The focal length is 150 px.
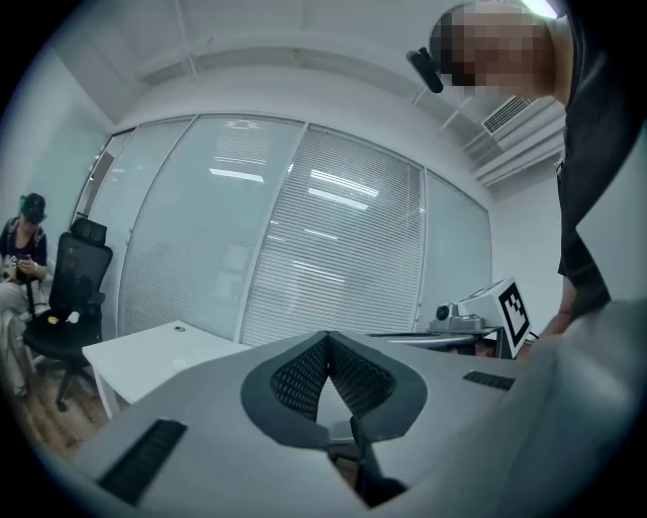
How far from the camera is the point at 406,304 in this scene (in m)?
0.916

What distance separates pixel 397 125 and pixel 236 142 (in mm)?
1480

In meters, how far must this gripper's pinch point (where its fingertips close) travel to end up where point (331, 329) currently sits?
0.793

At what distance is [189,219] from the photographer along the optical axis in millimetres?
771

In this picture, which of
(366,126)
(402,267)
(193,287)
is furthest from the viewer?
(366,126)

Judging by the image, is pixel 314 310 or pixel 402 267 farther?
pixel 402 267

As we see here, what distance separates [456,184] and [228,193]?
198.5 centimetres

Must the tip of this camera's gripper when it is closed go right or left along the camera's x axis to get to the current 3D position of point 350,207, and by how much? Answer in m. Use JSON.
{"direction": "right", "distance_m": 0.156}

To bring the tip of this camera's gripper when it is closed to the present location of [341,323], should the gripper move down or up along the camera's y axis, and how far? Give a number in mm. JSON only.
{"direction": "down", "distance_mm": 324}

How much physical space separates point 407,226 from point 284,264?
2.885ft

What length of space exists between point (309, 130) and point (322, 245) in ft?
3.115

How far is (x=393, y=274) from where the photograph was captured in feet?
3.056

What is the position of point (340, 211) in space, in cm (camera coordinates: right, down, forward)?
(9.7, -28.8, 93.3)

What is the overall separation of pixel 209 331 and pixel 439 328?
1034 millimetres

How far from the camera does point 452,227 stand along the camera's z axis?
3.554ft

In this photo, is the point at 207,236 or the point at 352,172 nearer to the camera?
the point at 207,236

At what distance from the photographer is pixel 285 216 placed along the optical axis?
87.3 cm

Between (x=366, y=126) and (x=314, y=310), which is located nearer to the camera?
(x=314, y=310)

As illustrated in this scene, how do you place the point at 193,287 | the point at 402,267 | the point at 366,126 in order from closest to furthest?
the point at 193,287 → the point at 402,267 → the point at 366,126

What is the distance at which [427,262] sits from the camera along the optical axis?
3.206 feet

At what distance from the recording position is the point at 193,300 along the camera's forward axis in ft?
2.358

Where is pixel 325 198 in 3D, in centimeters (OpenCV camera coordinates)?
(0.2, -37.4, 92.9)

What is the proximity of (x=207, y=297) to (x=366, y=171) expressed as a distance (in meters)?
1.337

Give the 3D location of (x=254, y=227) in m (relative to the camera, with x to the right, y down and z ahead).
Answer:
(-0.412, -0.180, 0.837)

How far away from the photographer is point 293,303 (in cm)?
81.3

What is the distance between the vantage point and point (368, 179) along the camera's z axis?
100.6 centimetres

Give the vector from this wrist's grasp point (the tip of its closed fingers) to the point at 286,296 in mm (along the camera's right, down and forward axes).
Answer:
(-218, 163, 702)
